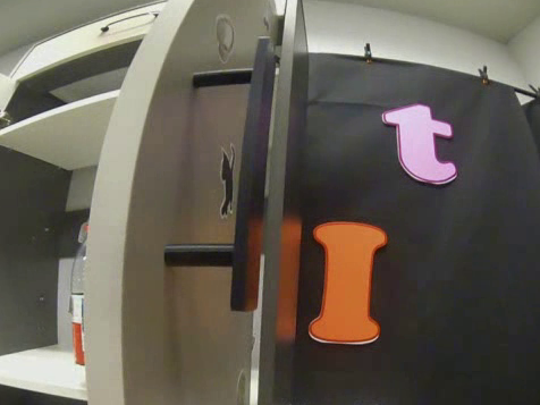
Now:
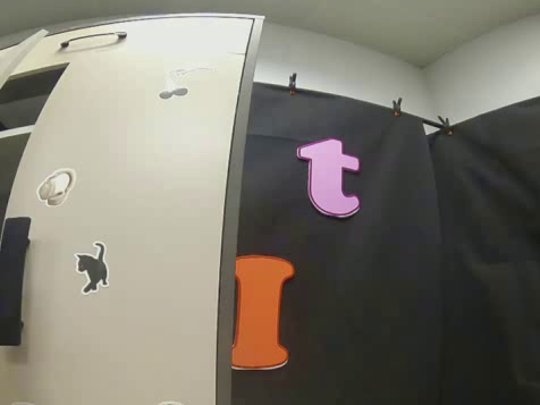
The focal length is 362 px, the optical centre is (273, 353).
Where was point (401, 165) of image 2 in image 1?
[497, 133]
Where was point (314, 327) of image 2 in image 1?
[410, 302]
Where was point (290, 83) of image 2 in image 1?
[366, 52]
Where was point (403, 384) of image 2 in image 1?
[503, 372]
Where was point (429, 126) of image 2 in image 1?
[522, 95]
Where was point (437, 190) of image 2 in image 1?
[539, 159]
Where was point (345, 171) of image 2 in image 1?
[437, 137]
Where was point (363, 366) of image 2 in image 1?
[461, 349]
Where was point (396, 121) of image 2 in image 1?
[485, 90]
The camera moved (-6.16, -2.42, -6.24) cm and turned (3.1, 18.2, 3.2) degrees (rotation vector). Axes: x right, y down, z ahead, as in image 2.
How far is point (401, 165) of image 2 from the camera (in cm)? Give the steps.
Match in image 1: (497, 133)
Lens distortion: too large to triangulate
Depth: about 97.5 cm
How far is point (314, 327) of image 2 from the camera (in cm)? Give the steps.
Match in image 1: (410, 302)
Lens distortion: too large to triangulate
Depth: about 95.7 cm
